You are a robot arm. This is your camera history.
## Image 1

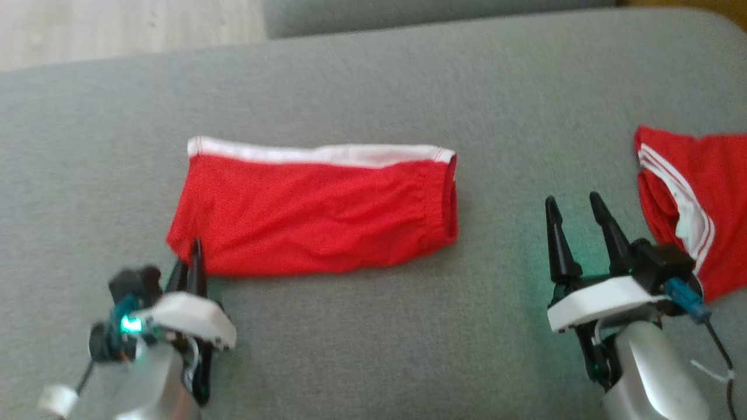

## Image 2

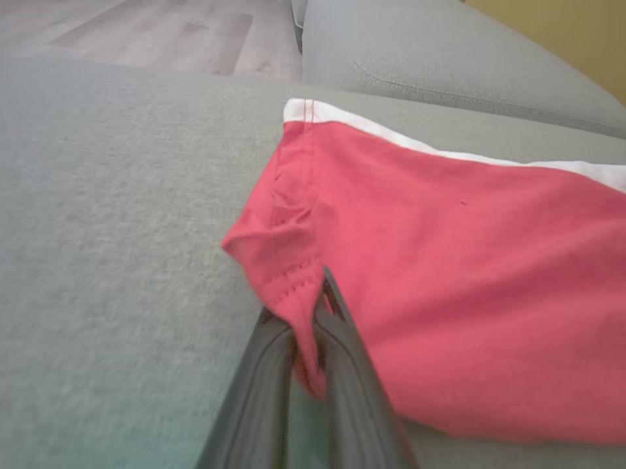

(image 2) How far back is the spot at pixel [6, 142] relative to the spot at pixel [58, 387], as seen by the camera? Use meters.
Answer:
0.074 meters
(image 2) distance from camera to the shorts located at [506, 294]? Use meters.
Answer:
0.125 meters
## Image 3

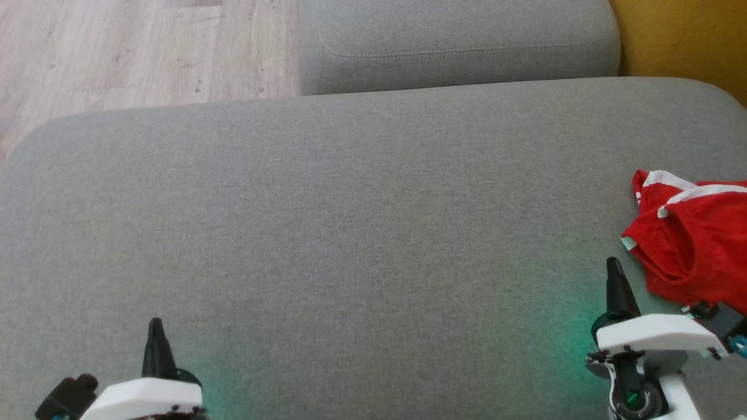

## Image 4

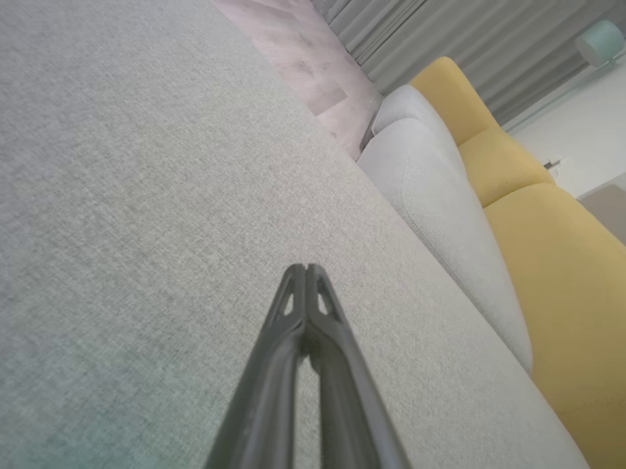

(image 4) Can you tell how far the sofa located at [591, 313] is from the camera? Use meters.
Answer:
0.802 meters
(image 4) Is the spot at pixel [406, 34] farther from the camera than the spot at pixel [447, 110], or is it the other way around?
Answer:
The spot at pixel [406, 34]
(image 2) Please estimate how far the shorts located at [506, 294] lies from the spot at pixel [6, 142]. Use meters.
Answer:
0.251 meters
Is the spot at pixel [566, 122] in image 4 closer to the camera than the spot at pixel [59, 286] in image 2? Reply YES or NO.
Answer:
NO
